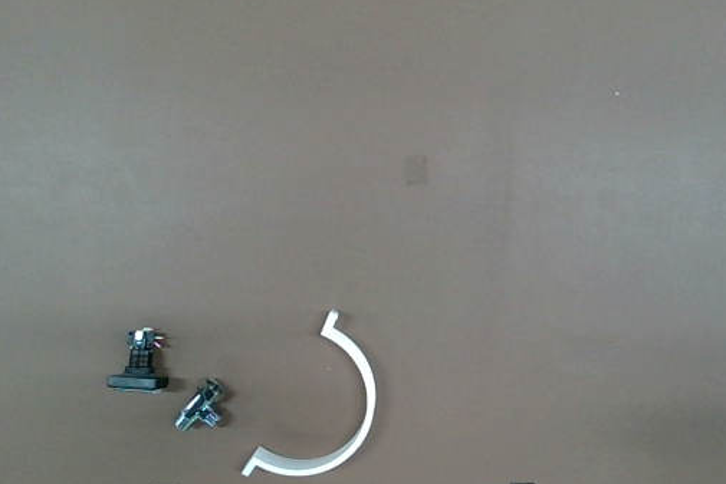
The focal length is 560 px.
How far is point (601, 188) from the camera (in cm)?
56.0
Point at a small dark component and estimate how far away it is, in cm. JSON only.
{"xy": [140, 378], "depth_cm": 56.7}
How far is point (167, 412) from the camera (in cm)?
59.0
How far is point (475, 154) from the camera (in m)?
0.560
